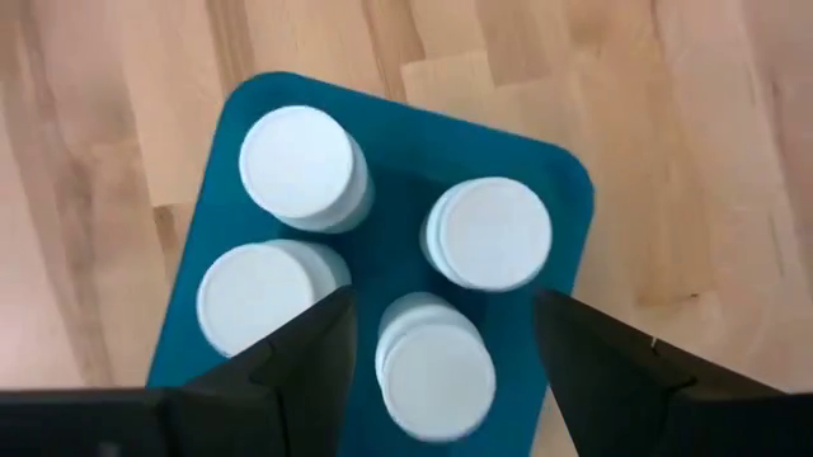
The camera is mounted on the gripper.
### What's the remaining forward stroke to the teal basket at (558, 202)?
Roughly 4.8cm.

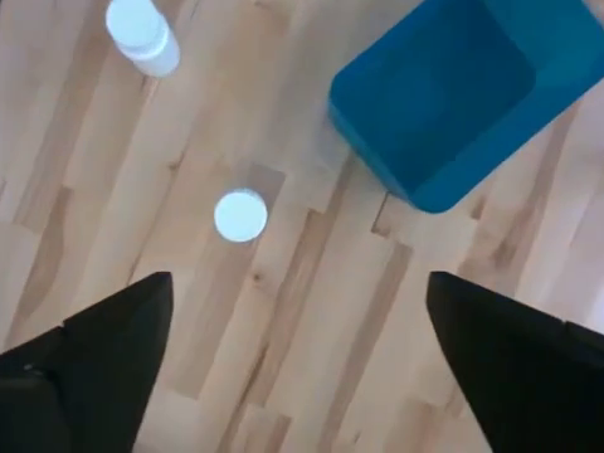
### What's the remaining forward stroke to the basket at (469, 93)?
Roughly 27.2cm.

